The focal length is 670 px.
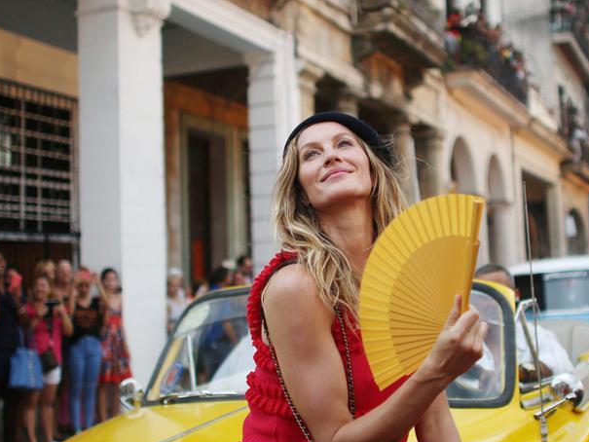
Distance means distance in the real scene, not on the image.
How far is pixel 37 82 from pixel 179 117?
2586mm

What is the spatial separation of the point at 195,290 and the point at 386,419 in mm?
10814

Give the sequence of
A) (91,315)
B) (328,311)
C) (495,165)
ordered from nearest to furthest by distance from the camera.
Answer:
1. (328,311)
2. (91,315)
3. (495,165)

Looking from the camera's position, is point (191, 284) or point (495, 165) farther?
point (495, 165)

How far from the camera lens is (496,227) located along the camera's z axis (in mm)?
19024

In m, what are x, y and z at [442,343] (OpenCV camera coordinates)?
(0.27, 0.23, 1.21)

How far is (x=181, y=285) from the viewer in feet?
28.7

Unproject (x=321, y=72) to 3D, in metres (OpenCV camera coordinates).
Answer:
(0.46, -2.39, 10.74)

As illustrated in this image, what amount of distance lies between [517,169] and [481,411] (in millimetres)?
18650

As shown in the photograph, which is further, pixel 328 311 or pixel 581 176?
pixel 581 176

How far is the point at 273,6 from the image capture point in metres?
9.86

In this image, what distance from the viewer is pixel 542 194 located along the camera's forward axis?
26270 mm

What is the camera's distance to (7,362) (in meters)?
6.24

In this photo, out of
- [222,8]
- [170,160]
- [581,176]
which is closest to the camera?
[222,8]

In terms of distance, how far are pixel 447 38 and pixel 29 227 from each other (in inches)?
377

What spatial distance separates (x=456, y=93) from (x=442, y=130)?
1519 millimetres

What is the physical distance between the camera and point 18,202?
9518 mm

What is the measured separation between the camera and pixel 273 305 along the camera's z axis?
142cm

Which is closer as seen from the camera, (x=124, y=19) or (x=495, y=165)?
(x=124, y=19)

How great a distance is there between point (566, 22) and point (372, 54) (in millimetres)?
17271

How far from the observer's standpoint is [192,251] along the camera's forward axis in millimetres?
12308

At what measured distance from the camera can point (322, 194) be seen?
158 centimetres

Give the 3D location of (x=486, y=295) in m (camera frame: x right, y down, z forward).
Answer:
(0.90, 0.35, 3.07)
